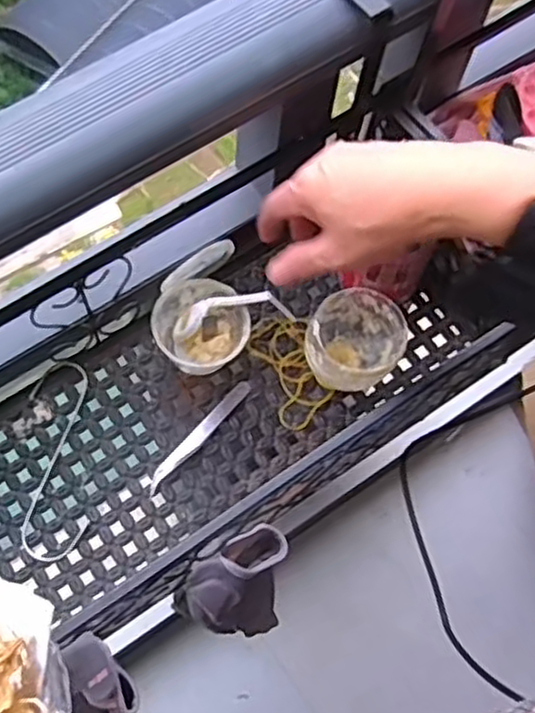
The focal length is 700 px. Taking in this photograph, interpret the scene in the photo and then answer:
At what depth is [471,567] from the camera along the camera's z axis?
1.59 meters

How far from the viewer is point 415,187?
0.38 m

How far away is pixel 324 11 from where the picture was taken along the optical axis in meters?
0.46

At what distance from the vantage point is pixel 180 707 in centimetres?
125.6

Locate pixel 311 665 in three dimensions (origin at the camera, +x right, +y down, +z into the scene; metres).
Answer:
(0.085, 0.608, 1.318)

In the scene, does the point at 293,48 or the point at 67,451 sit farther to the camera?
the point at 67,451

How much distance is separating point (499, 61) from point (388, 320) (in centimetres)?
29.3

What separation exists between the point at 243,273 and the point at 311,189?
0.17m

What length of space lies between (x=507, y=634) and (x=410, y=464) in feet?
1.41

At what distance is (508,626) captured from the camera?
5.108ft

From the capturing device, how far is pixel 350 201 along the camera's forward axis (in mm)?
405

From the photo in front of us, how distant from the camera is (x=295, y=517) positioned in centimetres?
130.0

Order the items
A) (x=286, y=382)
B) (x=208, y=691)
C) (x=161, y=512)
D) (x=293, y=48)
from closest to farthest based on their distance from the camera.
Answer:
(x=293, y=48) → (x=161, y=512) → (x=286, y=382) → (x=208, y=691)

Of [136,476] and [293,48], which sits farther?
[136,476]

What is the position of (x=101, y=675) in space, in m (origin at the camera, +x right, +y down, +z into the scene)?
(-0.101, 0.195, 0.397)

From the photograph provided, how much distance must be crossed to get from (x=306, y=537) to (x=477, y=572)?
465 mm

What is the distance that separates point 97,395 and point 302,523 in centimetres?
84.9

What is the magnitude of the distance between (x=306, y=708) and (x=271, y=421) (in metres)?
0.97

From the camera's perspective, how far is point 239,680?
129.0cm

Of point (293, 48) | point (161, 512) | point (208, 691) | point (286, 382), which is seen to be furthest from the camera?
point (208, 691)

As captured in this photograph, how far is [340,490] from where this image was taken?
1.33 m

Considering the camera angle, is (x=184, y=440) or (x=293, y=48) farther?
(x=184, y=440)

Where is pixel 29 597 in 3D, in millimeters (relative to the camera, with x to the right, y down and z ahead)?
(-108, 109, 295)
